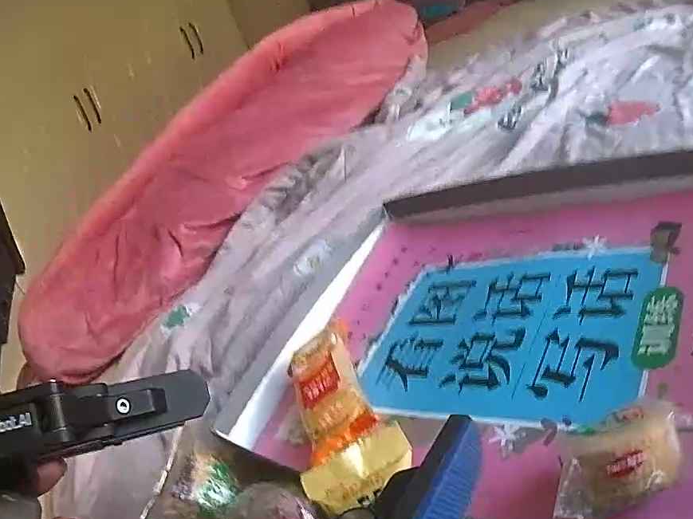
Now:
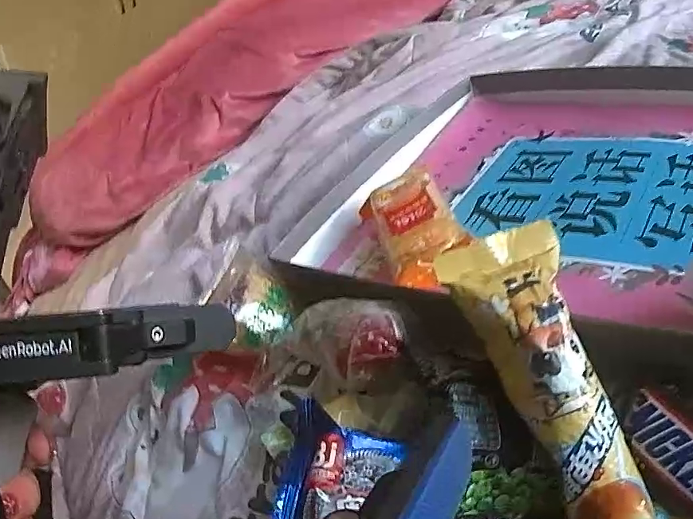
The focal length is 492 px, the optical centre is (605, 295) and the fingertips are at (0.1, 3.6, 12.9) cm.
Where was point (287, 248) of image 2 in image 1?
[225, 422]
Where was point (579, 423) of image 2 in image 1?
out of view
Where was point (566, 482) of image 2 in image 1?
out of view
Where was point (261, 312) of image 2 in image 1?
[210, 490]
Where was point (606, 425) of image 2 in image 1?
out of view
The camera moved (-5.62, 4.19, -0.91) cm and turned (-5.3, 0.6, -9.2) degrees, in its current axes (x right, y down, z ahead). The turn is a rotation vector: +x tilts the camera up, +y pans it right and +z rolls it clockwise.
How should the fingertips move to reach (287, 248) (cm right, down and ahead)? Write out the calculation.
Same point in image 1: (225, 422)
Lens distortion: too large to triangulate
Depth by eye ~ 22.7 cm
Right of the camera ~ -17.4 cm
Down from the camera ~ -2.6 cm
From the fingertips = (right, down, depth) - fingertips = (-17.4, -2.6, 22.7) - (0.1, 3.6, 12.9) = (-17.5, -6.2, 9.8) cm
Between the fingers? no
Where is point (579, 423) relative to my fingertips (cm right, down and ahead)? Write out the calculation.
Same point in image 1: out of view, so can't triangulate
Depth by eye ~ 13.3 cm
Right of the camera = (x - centre x) * depth / focal length = (579 - 605) * 13.3 / 492 = -0.7 cm
Down from the camera = (y - centre y) * depth / focal length = (423 - 295) * 13.3 / 492 = 3.5 cm
From the fingertips = (right, down, depth) - fingertips = (-0.7, 3.5, 13.3) - (0.1, 3.6, 12.9) = (-0.8, -0.1, 0.4) cm
Between the fingers? yes
